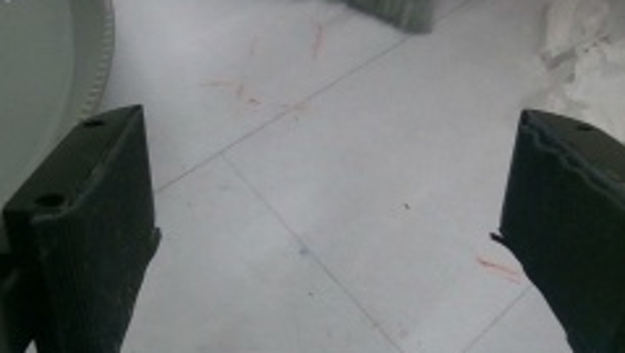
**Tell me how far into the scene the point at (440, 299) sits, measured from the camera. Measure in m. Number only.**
0.162

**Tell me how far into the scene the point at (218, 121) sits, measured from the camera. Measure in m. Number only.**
0.188

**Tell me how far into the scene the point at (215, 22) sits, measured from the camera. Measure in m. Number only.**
0.212

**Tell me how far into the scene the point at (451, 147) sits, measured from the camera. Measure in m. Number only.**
0.192

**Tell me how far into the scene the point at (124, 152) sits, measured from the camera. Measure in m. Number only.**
0.093

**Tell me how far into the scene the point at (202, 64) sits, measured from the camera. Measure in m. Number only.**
0.201

